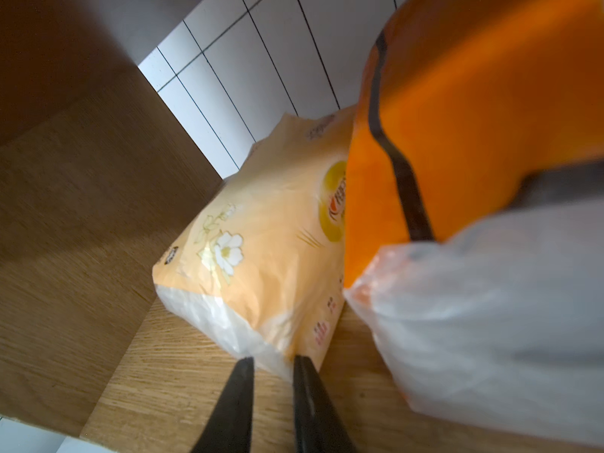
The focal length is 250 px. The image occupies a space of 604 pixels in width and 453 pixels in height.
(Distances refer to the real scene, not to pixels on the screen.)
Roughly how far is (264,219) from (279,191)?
1.5 centimetres

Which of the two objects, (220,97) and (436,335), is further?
(220,97)

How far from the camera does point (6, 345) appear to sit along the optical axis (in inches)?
5.09

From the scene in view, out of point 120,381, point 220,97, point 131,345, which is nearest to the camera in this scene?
point 120,381

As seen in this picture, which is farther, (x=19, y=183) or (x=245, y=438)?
(x=19, y=183)

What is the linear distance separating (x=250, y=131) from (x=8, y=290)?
1.065 feet

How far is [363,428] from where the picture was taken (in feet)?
0.305

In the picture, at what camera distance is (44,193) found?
159 mm

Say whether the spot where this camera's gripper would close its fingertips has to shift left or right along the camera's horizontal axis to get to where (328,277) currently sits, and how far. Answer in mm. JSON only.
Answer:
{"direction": "right", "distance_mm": 20}

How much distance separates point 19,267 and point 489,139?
23.8cm

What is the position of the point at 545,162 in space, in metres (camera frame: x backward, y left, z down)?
(-0.058, -0.049, -0.012)

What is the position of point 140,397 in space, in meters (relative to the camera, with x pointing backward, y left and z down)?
(-0.147, 0.100, 0.099)

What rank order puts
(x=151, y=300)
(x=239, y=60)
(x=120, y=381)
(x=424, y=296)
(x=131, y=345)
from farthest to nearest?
(x=239, y=60), (x=151, y=300), (x=131, y=345), (x=120, y=381), (x=424, y=296)

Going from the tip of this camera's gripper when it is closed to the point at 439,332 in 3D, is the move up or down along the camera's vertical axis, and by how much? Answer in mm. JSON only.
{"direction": "up", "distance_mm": 25}

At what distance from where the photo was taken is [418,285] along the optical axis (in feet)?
0.222

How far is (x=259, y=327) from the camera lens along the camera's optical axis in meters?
0.092

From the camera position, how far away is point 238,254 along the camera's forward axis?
4.26 inches

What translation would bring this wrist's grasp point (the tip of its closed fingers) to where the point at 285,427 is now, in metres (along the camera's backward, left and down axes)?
(-0.010, -0.003, 0.027)

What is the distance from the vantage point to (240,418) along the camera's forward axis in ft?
0.224

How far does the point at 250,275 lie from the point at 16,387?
0.162 metres

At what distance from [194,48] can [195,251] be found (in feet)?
1.070

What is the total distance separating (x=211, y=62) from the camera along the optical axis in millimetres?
334

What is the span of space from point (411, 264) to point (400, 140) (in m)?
0.035

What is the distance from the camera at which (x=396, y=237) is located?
7.2 centimetres

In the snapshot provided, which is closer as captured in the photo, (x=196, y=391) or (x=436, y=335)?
(x=436, y=335)

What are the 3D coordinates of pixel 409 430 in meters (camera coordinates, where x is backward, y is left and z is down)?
(-0.087, -0.035, 0.062)

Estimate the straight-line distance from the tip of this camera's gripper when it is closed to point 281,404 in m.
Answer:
0.028
